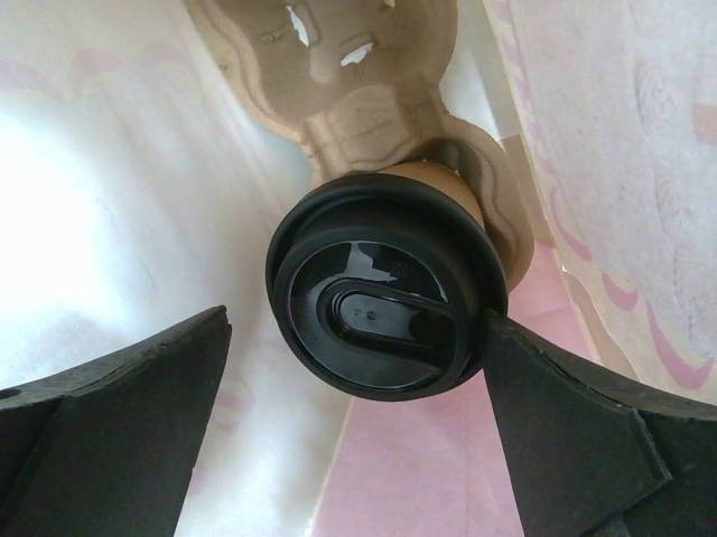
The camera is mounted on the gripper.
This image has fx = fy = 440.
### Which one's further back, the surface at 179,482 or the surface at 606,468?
the surface at 179,482

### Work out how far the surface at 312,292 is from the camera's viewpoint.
5.8 inches

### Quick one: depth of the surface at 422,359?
5.9 inches

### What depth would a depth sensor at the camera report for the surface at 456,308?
5.4 inches

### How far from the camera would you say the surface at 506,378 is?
4.7 inches

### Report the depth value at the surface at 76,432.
2.9 inches

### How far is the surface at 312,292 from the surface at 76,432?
3.2 inches

